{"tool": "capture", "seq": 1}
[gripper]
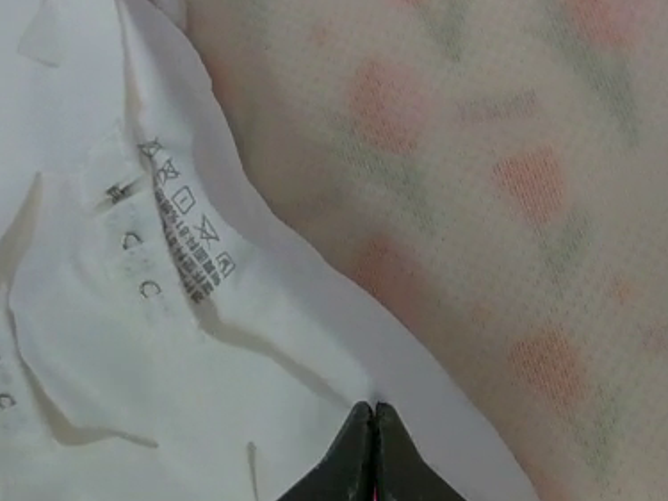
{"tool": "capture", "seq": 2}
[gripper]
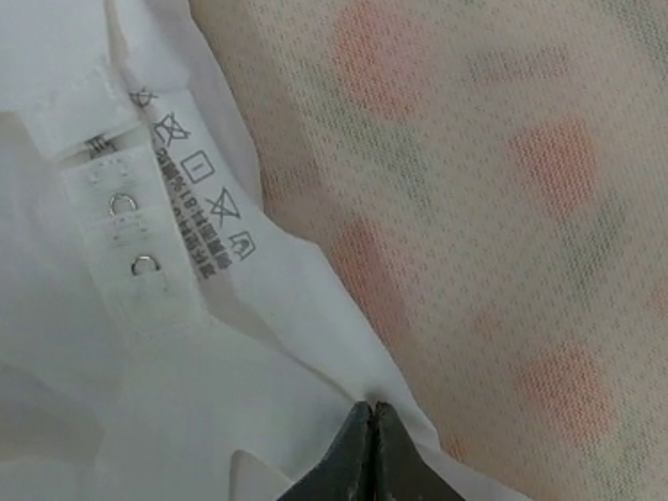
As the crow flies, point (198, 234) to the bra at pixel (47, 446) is 62 mm.
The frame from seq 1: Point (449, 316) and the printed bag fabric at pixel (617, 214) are 51 mm apart.
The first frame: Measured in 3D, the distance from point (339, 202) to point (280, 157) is 22 mm.
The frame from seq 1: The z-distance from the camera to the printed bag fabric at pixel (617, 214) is 176 mm.
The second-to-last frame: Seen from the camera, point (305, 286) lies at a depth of 164 mm.
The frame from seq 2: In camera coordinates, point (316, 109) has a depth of 163 mm.
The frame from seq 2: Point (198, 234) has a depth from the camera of 157 mm.
